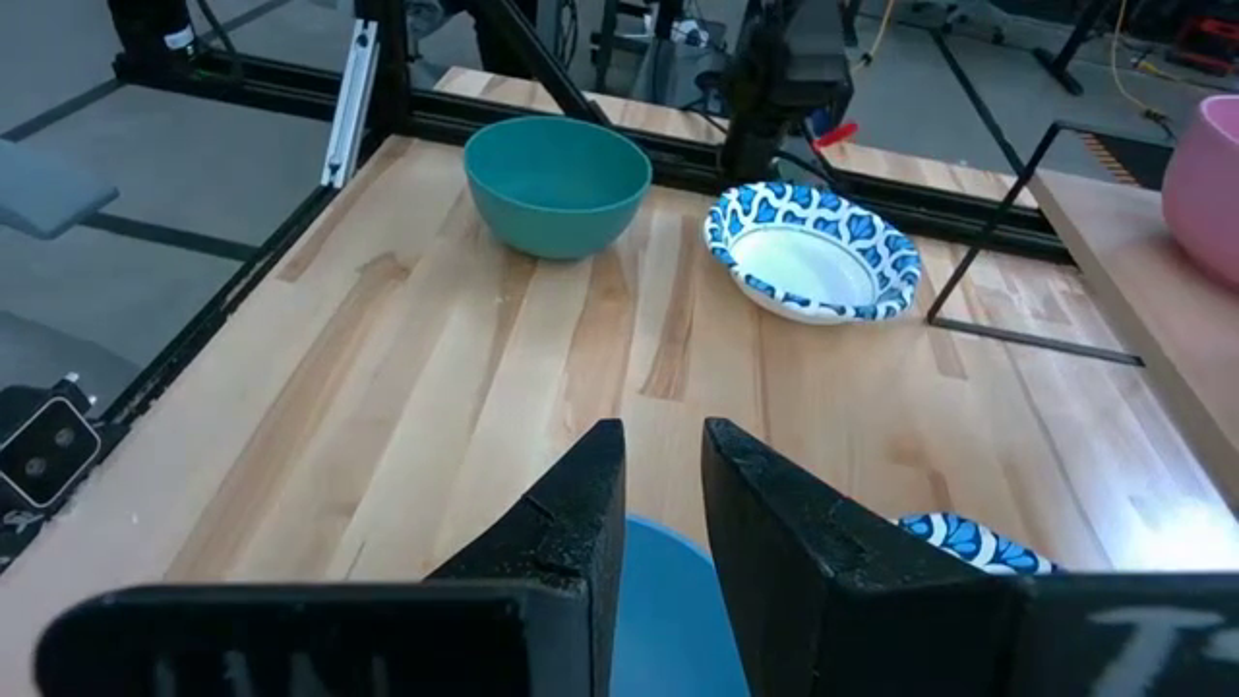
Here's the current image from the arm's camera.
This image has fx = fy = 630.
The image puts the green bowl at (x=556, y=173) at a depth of 57.7 centimeters.
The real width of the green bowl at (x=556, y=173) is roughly 14.3 centimeters.
